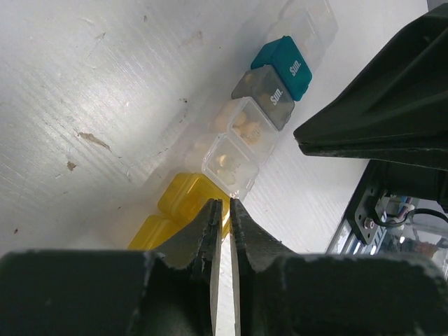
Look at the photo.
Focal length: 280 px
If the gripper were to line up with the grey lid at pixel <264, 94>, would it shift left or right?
Right for the grey lid at pixel <264, 94>.
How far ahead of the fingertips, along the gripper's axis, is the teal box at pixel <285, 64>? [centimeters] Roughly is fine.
Approx. 9 centimeters.
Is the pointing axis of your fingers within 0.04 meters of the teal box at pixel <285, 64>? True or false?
false
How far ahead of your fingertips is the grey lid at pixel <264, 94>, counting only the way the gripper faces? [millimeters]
68 millimeters.
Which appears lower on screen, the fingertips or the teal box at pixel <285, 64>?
The fingertips are lower in the picture.
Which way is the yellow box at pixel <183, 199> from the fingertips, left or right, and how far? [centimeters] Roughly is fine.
It comes to 2 centimeters to the left.
